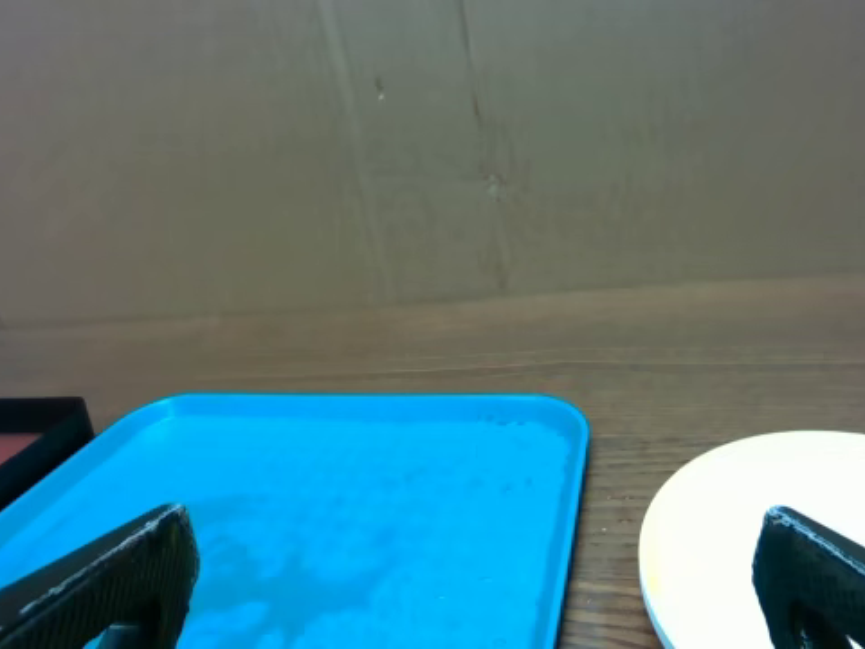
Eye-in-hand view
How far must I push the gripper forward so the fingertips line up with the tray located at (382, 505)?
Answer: 221 millimeters along the approach axis.
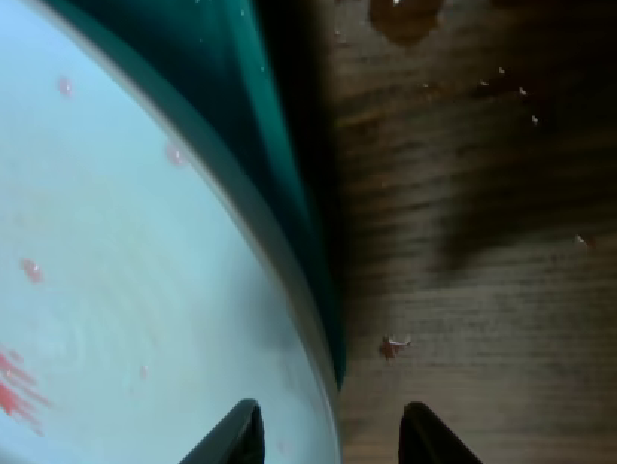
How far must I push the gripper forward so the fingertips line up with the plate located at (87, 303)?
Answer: 34 millimeters along the approach axis.
